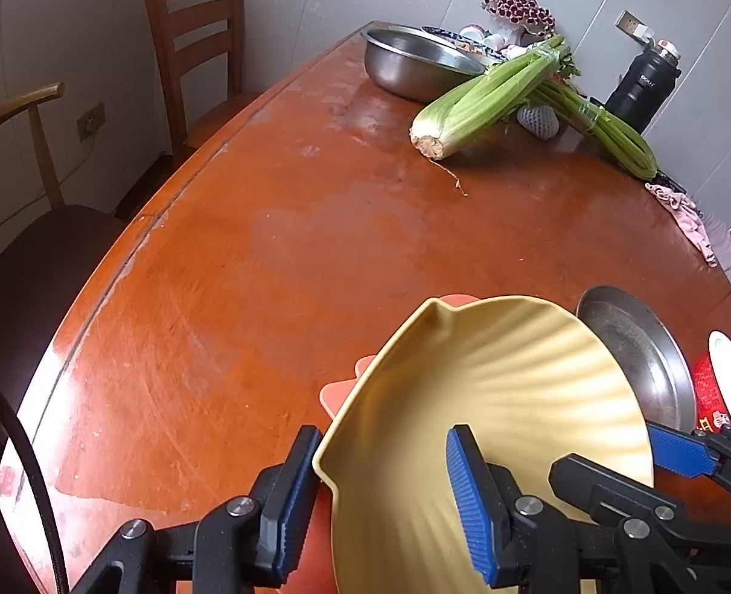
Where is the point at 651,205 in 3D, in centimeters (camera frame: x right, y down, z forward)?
(49.0, -17.7, 49.0)

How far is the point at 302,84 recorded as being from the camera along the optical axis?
376 millimetres

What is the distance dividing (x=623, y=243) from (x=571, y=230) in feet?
0.32

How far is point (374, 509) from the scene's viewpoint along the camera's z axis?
0.377 feet

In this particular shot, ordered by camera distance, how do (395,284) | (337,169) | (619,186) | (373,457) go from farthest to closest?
(619,186) → (337,169) → (395,284) → (373,457)

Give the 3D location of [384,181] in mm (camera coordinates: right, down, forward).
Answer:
(14, -90, 278)

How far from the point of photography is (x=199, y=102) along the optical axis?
1049 mm

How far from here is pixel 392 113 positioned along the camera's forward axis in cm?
36.9

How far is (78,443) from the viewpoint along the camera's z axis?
11.7cm

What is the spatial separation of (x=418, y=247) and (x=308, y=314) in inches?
3.60

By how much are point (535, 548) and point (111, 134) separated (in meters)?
1.25

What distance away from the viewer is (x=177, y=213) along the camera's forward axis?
21.0 cm

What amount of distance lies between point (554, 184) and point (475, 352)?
1.055 feet

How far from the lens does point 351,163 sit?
284 millimetres

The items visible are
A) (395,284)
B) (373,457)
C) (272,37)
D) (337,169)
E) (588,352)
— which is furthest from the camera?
(272,37)

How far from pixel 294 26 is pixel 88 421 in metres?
1.17

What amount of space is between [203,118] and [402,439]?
1074 millimetres

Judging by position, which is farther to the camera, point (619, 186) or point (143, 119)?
point (143, 119)

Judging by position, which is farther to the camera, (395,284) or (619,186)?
(619,186)

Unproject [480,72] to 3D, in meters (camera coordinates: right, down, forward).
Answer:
(0.138, -0.291, 0.393)

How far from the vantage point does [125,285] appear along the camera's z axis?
0.561ft

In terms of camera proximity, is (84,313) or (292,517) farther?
(84,313)

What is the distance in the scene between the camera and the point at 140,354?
0.15 meters
